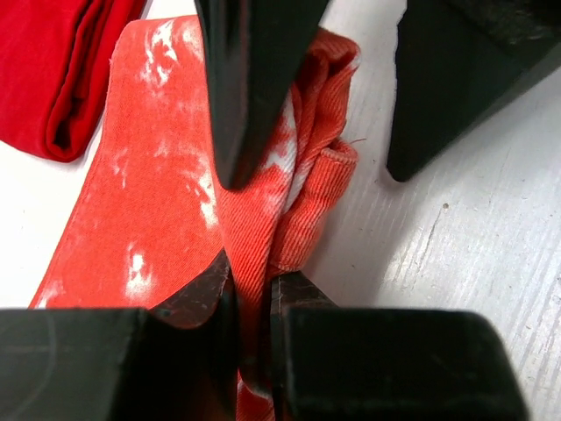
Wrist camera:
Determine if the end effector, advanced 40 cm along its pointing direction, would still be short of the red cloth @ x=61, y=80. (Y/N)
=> N
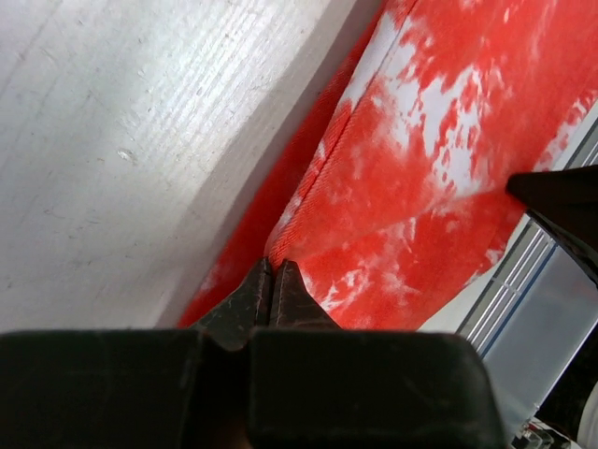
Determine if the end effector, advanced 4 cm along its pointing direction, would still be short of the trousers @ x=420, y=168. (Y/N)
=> Y
